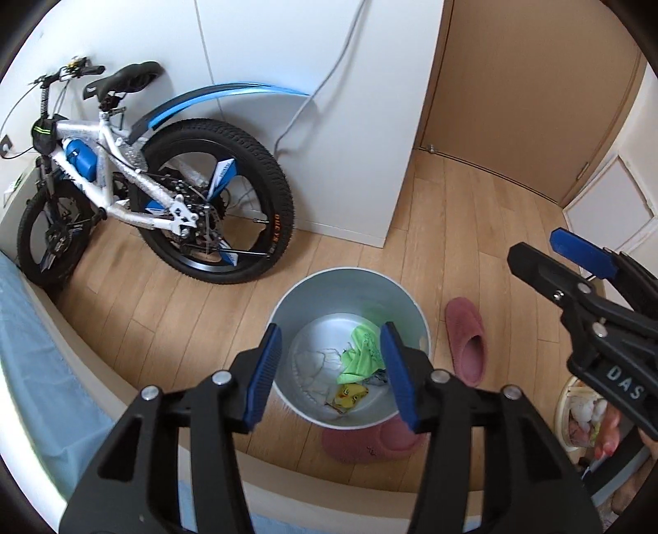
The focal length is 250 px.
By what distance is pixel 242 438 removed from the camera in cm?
45.9

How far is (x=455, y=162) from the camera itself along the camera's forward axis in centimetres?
90.6

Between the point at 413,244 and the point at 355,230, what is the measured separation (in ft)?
0.589

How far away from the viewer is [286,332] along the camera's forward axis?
1.455 feet

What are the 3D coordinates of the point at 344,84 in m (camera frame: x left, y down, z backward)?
(-0.021, -0.292, -0.327)

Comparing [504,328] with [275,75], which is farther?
[504,328]

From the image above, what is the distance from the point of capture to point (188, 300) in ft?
2.044

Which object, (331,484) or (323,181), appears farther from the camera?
(323,181)

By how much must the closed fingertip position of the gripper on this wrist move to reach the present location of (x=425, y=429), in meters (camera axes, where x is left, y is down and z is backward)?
(-0.029, 0.016, 0.068)

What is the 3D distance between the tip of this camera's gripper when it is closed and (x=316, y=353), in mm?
452

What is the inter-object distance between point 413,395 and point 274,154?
0.529 meters

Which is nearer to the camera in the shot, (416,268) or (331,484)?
(331,484)

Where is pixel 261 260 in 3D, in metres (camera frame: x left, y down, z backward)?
(0.163, -0.016, -0.576)

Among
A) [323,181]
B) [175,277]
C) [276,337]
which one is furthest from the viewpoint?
[175,277]

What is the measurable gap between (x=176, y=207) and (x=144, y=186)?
3.41 inches

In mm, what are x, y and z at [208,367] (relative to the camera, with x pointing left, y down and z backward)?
(304, 251, -539)

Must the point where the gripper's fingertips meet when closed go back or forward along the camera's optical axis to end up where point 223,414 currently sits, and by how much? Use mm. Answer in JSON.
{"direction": "back", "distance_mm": 70}

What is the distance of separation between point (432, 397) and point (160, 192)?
20.89 inches

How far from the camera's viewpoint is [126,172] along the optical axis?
35.7 centimetres

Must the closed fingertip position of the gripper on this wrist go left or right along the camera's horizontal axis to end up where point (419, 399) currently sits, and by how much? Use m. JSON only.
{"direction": "right", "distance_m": 0.028}

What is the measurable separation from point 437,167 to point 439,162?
40 millimetres

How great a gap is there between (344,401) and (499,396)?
19.60 inches

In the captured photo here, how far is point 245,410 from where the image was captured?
6.4cm

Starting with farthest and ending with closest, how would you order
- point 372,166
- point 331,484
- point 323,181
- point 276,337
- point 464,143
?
point 464,143 → point 323,181 → point 372,166 → point 331,484 → point 276,337

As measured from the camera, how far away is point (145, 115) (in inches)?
12.89

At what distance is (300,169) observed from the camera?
20.57 inches

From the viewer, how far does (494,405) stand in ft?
0.203
